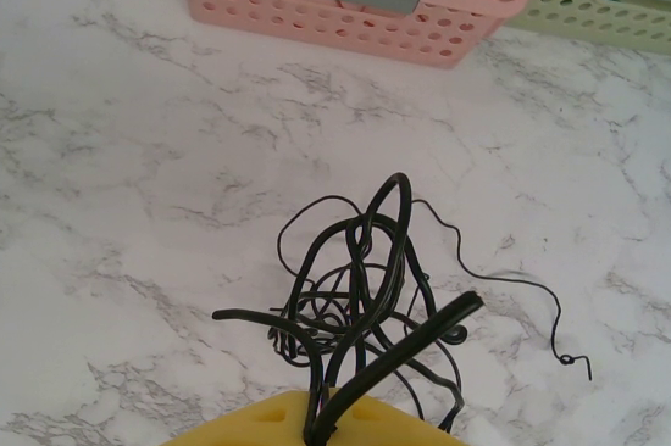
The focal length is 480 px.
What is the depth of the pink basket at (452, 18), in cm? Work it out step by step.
Actual size ≈ 18.8 cm
Edges: (212, 23), (500, 23)
Apparent size = 500 − 212 = 288 px
Depth = focal length × actual size / apparent size = 480 × 18.8 / 288 = 31.3 cm
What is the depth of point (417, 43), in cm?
31.7
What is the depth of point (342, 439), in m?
0.07
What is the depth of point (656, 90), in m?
0.38
